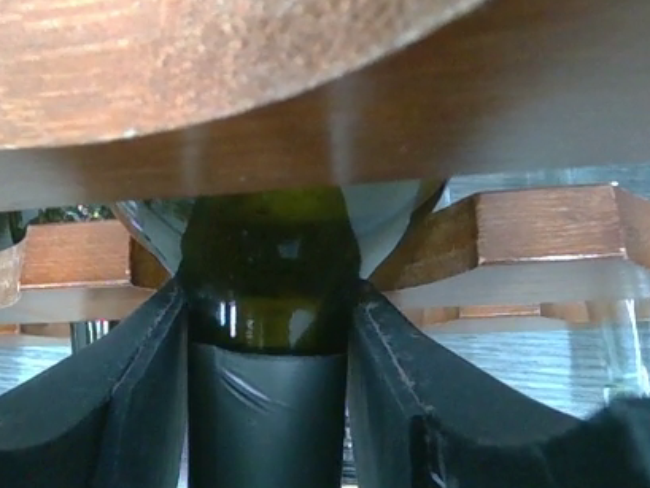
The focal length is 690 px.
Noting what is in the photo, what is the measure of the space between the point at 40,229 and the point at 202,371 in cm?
5.5

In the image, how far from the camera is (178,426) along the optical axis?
0.406 feet

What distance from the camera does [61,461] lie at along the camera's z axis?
0.060 m

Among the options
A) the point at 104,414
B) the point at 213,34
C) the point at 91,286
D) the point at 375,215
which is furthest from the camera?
the point at 91,286

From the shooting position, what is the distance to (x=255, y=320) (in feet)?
0.379

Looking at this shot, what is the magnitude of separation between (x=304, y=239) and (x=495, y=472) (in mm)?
68

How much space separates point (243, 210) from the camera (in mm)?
110

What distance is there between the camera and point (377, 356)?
0.334 ft

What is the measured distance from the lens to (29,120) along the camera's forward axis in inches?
2.02

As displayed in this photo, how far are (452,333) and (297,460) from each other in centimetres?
15.9

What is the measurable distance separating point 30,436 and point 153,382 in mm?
36

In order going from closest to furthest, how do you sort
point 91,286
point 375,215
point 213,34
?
point 213,34 < point 375,215 < point 91,286

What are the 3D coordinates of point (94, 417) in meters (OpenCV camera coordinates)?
(-0.026, 0.019, 0.075)

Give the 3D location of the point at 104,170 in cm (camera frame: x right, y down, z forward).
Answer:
(-1.9, -0.6, 5.8)

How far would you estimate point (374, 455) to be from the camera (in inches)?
3.98

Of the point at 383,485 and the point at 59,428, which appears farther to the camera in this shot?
the point at 383,485

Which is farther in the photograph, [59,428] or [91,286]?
[91,286]

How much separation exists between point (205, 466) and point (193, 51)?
88 millimetres

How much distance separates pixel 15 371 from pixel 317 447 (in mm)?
228

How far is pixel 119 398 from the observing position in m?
0.084

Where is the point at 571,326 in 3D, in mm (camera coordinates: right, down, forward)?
(89, 30, 259)

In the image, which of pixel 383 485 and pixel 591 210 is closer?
pixel 383 485

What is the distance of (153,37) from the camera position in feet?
0.168
